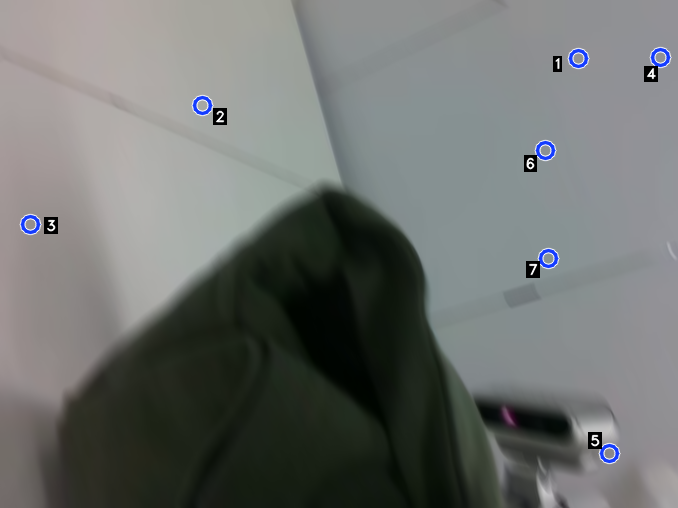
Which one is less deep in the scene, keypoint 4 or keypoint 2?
Of keypoint 4 and keypoint 2, the shallower in depth is keypoint 2.
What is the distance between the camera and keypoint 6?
The depth at keypoint 6 is 31.3 in.
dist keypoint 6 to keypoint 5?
The segment joining keypoint 6 and keypoint 5 has a length of 14.3 in.
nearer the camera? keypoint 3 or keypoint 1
Looking at keypoint 3 and keypoint 1, the camera sits closer to keypoint 3.
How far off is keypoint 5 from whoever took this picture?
In this image, the depth of keypoint 5 is roughly 29.5 in.
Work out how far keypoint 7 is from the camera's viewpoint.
Keypoint 7 has a depth from the camera of 31.0 in.
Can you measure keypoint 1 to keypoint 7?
Straight-line distance, keypoint 1 to keypoint 7: 9.6 in.
